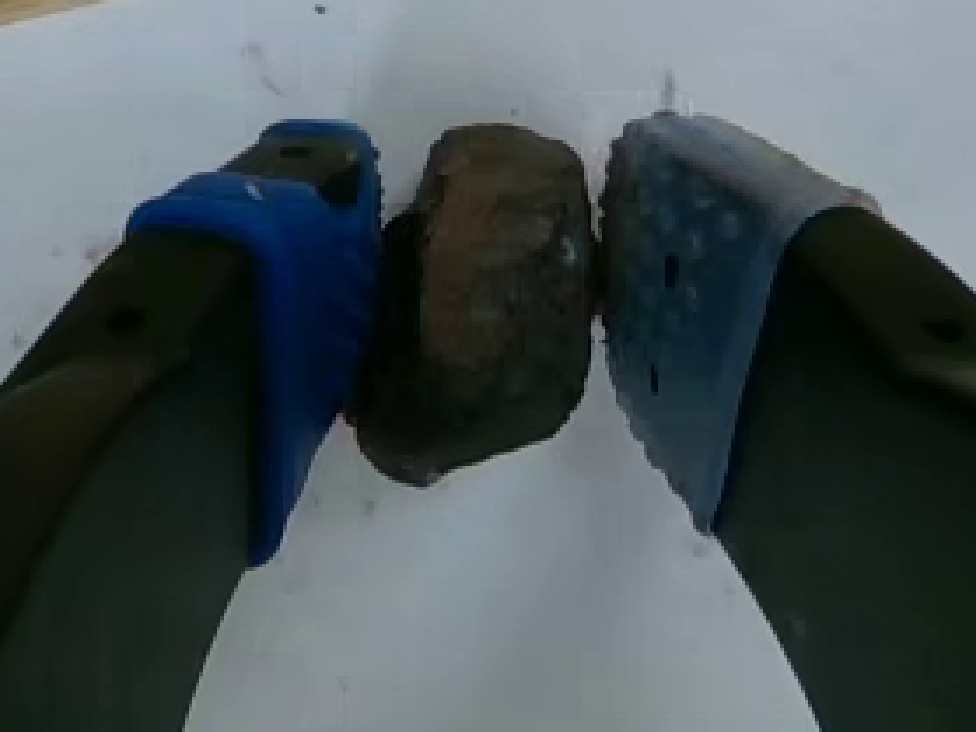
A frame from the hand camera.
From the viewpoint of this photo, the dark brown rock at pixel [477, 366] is 13 centimetres away.
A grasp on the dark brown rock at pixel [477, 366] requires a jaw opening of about 2 centimetres.
